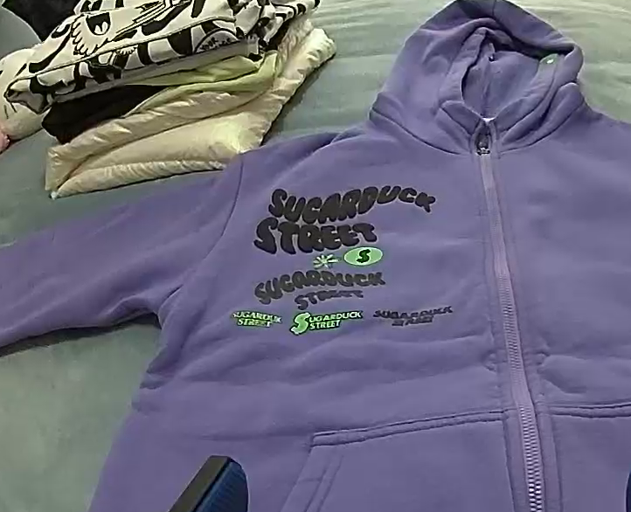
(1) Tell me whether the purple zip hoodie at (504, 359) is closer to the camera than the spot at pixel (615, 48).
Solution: Yep
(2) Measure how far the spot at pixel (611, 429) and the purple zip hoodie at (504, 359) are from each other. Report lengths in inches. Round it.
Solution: I get 3 inches.
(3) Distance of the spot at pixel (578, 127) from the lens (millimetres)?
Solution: I'd estimate 468 millimetres.
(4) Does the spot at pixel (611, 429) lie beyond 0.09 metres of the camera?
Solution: Yep
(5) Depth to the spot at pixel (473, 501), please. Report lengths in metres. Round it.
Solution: Around 0.22 metres.
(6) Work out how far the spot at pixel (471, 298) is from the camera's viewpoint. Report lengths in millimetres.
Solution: 336 millimetres from the camera.
